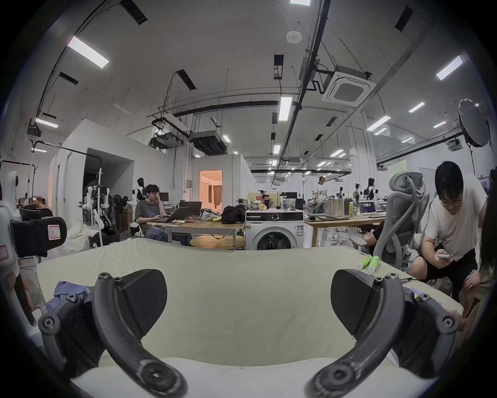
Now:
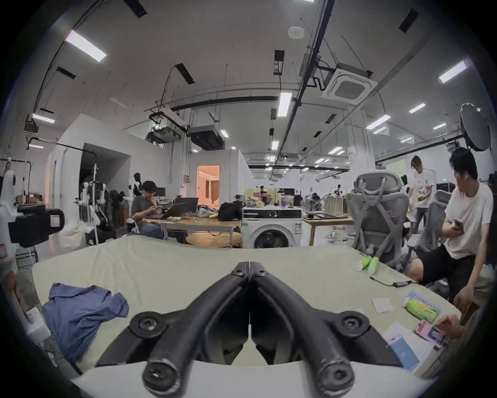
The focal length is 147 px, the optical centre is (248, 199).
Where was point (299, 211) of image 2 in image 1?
[301, 214]
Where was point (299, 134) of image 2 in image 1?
[301, 138]
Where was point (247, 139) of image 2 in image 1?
[249, 143]
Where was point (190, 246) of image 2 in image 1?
[193, 248]
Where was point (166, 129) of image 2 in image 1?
[169, 135]
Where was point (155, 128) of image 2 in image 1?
[158, 134]
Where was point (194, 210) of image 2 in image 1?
[197, 214]
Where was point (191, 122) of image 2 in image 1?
[193, 127]
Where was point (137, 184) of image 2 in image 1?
[140, 189]
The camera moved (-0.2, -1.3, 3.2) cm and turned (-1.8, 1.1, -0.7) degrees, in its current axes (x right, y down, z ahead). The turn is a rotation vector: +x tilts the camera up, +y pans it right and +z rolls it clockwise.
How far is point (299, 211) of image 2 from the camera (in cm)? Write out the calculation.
In image 1: (301, 214)
Lens distortion: small
With the camera's turn undone = (301, 214) rotated by (1.8, -1.1, 0.7) degrees = (298, 210)
Shift in x = 298 - 299 = -1 px, too small to triangulate
Estimated depth ≈ 138.4 cm
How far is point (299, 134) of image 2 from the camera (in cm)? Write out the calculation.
In image 1: (301, 138)
Lens distortion: too large to triangulate
Estimated depth ≈ 811.7 cm
